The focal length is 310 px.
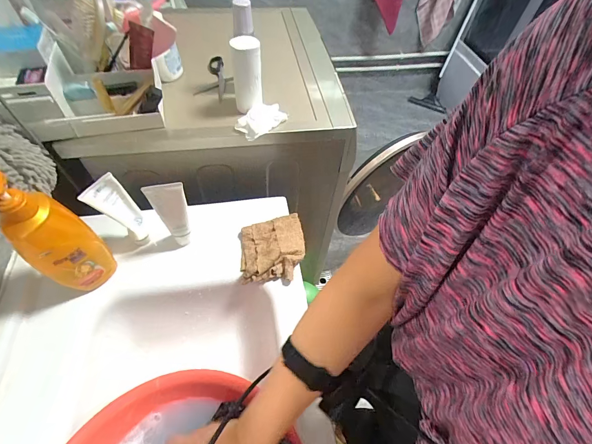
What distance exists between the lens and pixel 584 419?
0.563ft

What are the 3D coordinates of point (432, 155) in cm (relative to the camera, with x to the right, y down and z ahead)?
(11.0, -5.4, 25.0)

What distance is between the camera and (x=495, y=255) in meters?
0.22

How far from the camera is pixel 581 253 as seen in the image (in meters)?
0.16

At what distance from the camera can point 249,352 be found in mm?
622

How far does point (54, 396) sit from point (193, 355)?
0.21 meters

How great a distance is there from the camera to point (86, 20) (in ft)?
1.59

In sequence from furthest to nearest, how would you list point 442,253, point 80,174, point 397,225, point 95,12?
point 80,174, point 95,12, point 397,225, point 442,253

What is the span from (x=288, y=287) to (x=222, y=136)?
31.5cm

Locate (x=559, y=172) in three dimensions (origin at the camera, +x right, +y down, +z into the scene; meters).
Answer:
(0.148, -0.028, 0.174)

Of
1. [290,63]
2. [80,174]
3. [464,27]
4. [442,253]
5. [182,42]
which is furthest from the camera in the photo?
[464,27]

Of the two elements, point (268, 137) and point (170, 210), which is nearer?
point (170, 210)

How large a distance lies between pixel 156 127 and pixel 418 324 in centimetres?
55.4

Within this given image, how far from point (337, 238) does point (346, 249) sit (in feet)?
0.24

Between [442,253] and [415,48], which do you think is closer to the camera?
[442,253]

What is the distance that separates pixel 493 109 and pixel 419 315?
0.19m

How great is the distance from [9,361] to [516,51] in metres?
0.71

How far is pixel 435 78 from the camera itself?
6.485 feet

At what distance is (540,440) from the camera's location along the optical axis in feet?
0.66

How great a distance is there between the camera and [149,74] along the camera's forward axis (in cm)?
58.2

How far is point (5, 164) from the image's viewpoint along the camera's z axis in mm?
461

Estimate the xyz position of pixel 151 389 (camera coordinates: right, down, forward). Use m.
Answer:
(-0.233, 0.270, 0.499)

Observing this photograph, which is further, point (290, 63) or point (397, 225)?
point (290, 63)
